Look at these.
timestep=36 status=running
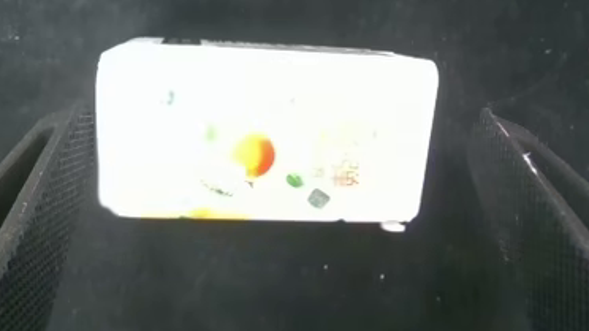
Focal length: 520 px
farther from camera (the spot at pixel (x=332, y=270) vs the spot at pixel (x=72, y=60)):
The spot at pixel (x=332, y=270)
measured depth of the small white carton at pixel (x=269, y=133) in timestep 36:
12 centimetres
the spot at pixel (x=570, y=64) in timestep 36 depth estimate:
17 centimetres
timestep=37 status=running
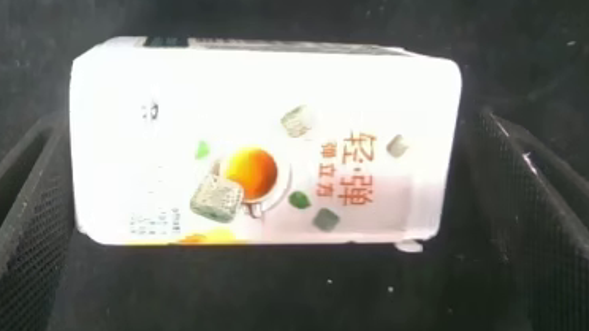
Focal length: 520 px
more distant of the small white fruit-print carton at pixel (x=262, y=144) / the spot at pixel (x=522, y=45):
The spot at pixel (x=522, y=45)
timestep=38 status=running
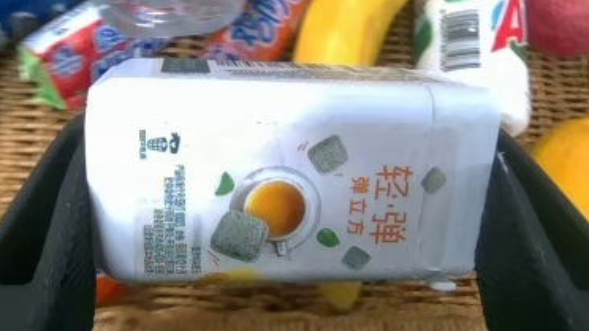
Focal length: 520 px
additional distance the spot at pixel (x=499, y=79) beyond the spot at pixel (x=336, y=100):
14 centimetres
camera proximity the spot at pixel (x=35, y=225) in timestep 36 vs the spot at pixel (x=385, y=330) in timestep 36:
The spot at pixel (x=35, y=225) in timestep 36
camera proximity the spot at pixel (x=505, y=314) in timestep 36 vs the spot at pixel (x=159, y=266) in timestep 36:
The spot at pixel (x=159, y=266) in timestep 36
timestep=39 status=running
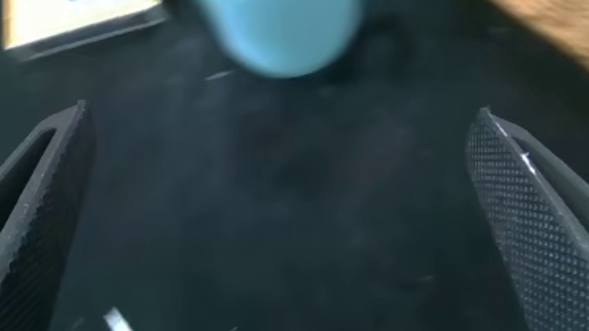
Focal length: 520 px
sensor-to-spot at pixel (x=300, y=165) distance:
28 centimetres
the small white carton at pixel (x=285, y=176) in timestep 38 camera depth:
9 centimetres
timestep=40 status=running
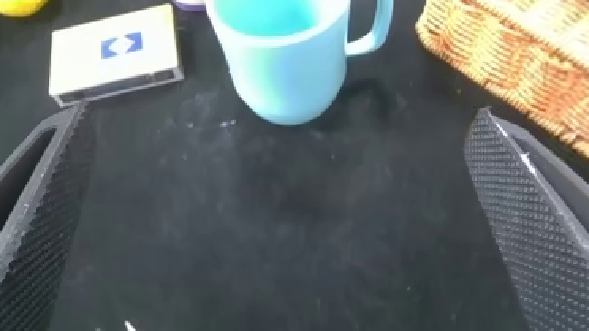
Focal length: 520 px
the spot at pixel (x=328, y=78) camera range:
31 centimetres
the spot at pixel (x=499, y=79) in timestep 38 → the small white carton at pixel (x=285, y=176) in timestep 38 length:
17 centimetres
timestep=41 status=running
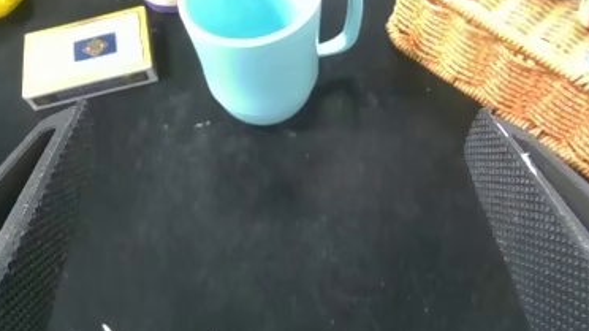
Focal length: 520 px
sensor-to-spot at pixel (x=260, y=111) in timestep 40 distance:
34 centimetres
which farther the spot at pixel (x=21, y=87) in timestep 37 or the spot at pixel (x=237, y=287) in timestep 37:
The spot at pixel (x=237, y=287) in timestep 37
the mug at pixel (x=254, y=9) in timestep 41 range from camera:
33 centimetres
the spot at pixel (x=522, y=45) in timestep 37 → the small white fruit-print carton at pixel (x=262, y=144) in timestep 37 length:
9 centimetres
